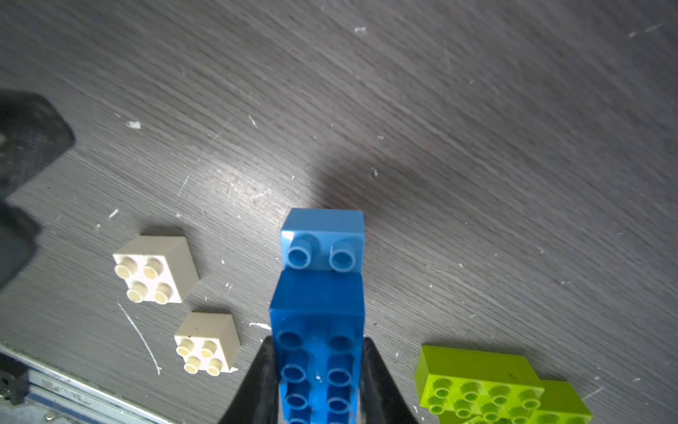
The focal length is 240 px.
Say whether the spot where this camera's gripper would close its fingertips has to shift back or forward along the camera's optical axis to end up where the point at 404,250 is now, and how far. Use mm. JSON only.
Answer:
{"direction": "forward", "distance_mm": 32}

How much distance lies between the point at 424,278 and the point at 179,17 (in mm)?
160

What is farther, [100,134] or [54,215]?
[54,215]

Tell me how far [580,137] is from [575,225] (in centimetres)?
4.0

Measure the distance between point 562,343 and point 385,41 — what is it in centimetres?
18.5

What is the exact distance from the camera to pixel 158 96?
0.108m

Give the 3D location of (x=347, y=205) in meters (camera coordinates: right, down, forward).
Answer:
(0.009, -0.004, 0.120)

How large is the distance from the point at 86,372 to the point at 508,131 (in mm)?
364

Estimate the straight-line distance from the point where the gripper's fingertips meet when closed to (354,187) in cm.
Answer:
6.6

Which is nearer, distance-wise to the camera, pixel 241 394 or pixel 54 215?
pixel 241 394

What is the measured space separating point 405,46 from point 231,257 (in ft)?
0.431

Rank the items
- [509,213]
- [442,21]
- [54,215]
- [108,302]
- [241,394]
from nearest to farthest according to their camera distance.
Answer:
[241,394] < [442,21] < [509,213] < [54,215] < [108,302]

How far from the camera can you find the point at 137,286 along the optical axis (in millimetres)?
133

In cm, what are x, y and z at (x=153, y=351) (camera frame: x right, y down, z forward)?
(-14.3, 10.4, 19.1)

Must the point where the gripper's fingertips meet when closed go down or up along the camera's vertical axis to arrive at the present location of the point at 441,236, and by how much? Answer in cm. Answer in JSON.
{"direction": "up", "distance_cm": 4.0}

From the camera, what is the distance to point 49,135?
0.073 meters

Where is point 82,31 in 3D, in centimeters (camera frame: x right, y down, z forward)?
(-10.5, -7.2, 10.0)

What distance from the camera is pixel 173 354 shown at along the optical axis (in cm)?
19.0

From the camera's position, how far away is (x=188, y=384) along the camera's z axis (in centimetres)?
20.5

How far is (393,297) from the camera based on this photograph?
141 millimetres

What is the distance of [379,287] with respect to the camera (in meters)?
0.139

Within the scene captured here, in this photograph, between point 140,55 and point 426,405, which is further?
point 426,405

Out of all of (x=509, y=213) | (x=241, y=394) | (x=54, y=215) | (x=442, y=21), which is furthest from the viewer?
(x=54, y=215)

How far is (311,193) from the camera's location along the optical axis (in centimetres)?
11.9

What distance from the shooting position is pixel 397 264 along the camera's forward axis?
131 mm

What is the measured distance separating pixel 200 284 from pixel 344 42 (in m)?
0.151

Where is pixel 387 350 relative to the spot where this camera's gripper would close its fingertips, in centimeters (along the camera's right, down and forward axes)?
(3.4, 3.5, 6.5)
